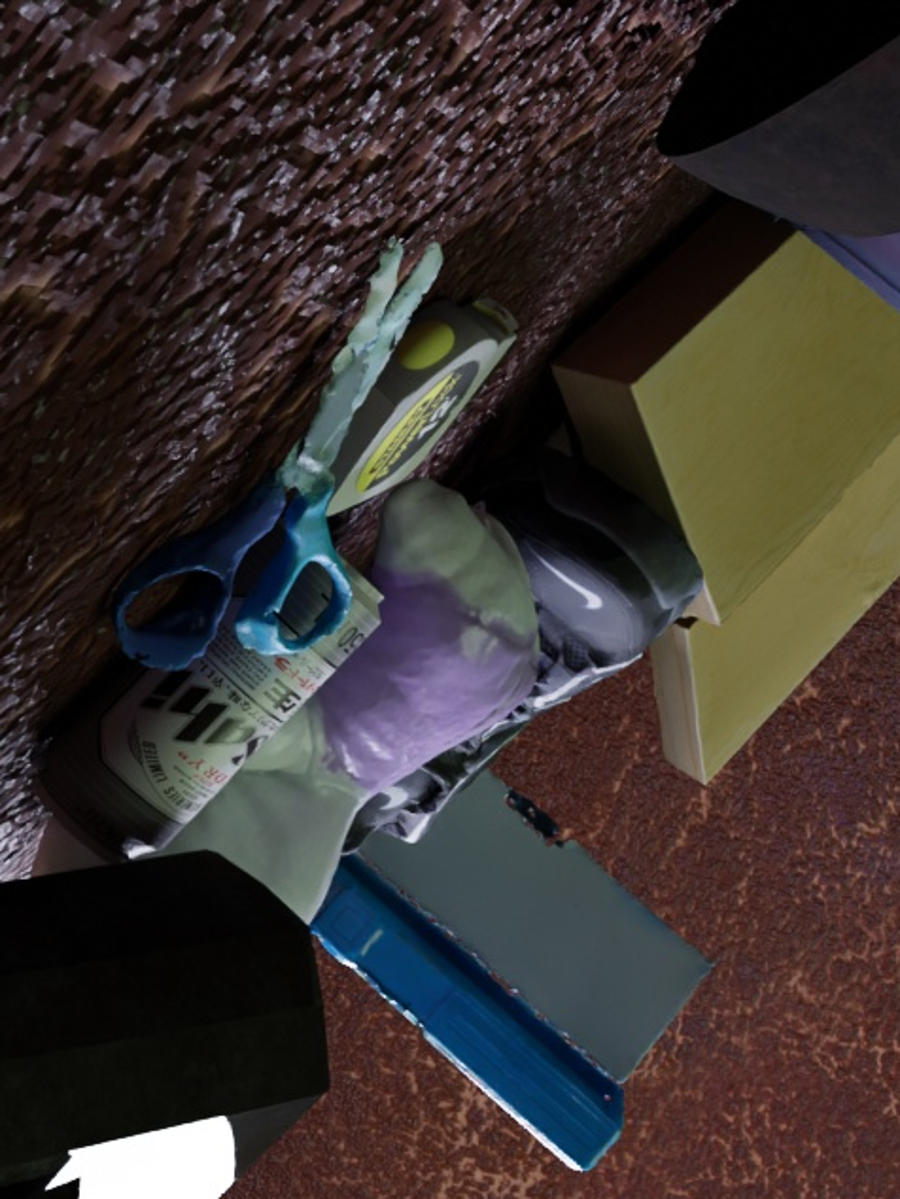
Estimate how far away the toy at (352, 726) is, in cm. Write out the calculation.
Endpoints: (502, 525), (268, 890)
Physical size ≈ 14.6 cm
Size in pixels = √((502 − 268)² + (890 − 525)²) = 434 px
Focal length ≈ 1730 px
Distance = focal length × physical size ÷ size in pixels = 1730 × 14.6 ÷ 434 = 58.2 cm
